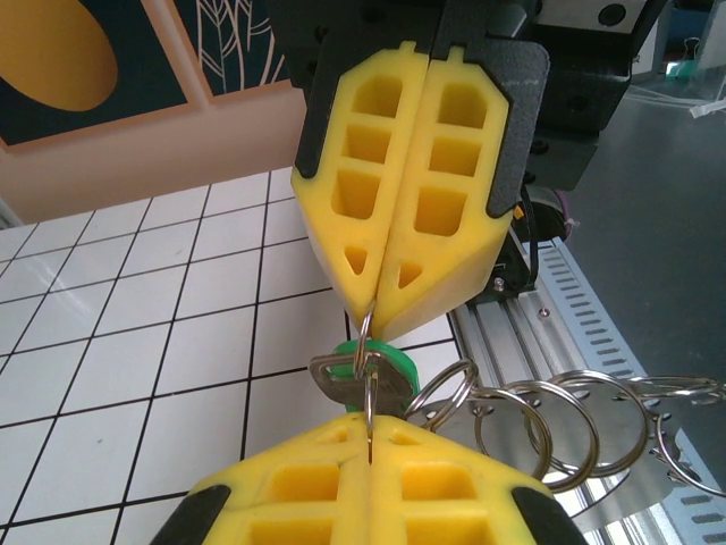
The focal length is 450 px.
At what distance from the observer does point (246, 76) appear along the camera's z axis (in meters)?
0.68

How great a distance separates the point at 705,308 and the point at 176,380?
19.57 inches

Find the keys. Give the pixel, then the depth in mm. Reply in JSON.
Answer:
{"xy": [385, 370], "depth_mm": 107}

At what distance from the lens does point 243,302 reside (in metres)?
0.51

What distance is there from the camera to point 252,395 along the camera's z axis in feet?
1.37

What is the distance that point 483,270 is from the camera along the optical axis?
0.11 m

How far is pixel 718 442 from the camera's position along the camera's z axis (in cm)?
31.4

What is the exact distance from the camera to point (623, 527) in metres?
0.29

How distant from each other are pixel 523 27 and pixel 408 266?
2.35 inches

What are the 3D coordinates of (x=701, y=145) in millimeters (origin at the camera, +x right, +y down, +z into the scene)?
(425, -161, 554)

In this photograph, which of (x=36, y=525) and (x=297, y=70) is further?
(x=36, y=525)

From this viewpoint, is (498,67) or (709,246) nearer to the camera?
(498,67)

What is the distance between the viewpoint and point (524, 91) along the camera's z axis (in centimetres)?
9.8

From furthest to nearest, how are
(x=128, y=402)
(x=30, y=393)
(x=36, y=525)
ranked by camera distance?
(x=30, y=393) > (x=128, y=402) > (x=36, y=525)

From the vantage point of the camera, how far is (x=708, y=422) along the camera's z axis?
1.064 feet

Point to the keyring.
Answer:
(360,349)

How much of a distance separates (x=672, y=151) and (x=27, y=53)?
0.88m

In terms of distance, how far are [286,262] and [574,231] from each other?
1.087 ft

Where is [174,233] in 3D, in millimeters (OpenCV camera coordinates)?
(-267, -60, 639)
